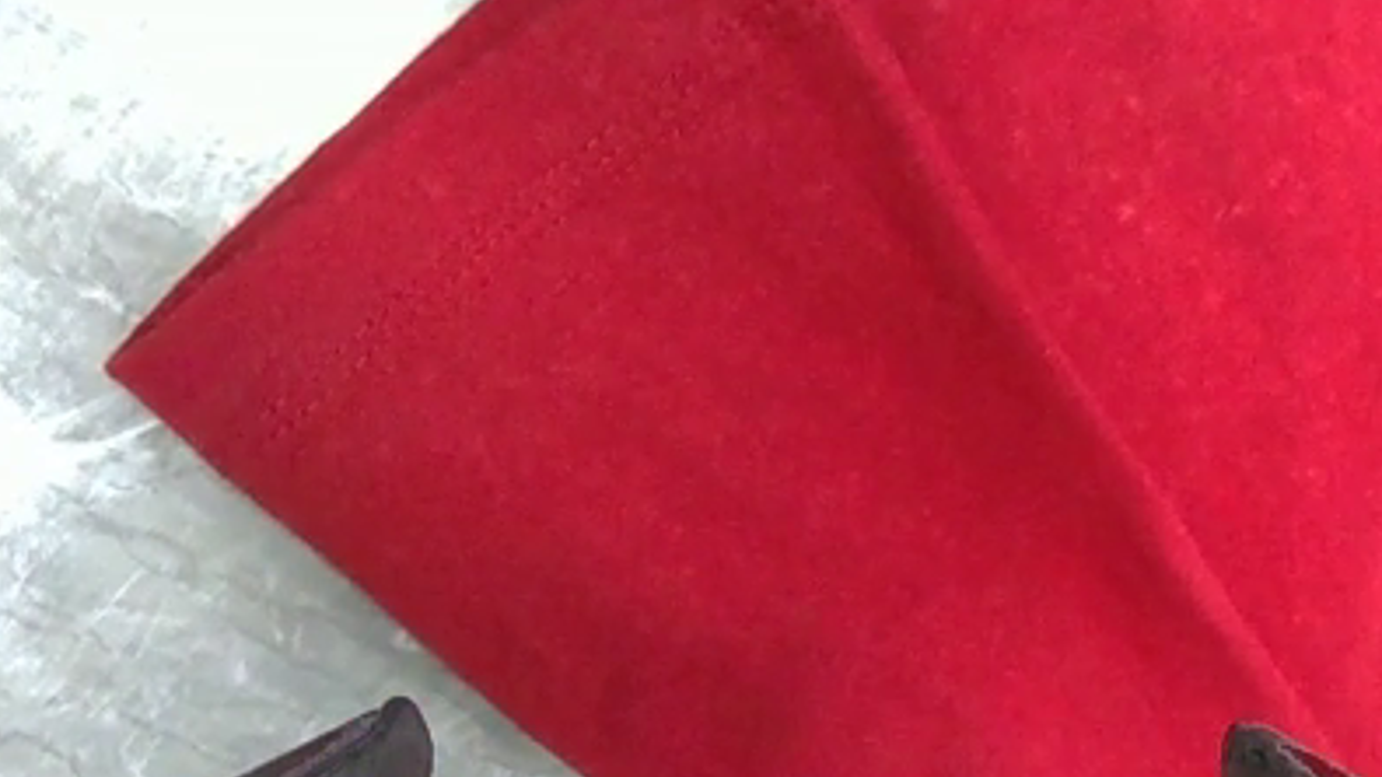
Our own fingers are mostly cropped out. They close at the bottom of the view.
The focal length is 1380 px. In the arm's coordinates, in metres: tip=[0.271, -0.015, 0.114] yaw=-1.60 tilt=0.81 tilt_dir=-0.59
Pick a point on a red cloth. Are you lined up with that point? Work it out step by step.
Red cloth: at (1082, 253)
Where the gripper would land if lowered vertically: (557, 571)
Gap right in the image ≈ 0.105 m
Gap up in the image ≈ 0.055 m
Image right, in the arm's axes = (cos(yaw), sin(yaw)) = (cos(-1.60), sin(-1.60)) = (-0.029, -1.000)
Image up, in the arm's axes = (-sin(yaw), cos(yaw)) = (1.000, -0.029)
Move = gap right · image right + gap up · image up = 0.105 · (-0.029, -1.000) + 0.055 · (1.000, -0.029) = (0.052, -0.107) m
Target = tip + move = (0.271, -0.015) + (0.052, -0.107) = (0.323, -0.122) m
Length of the move = √(0.052² + (-0.107)²) = 0.119 m
Lined up (within 0.02 m)? 0.119 ≥ 0.02, so no
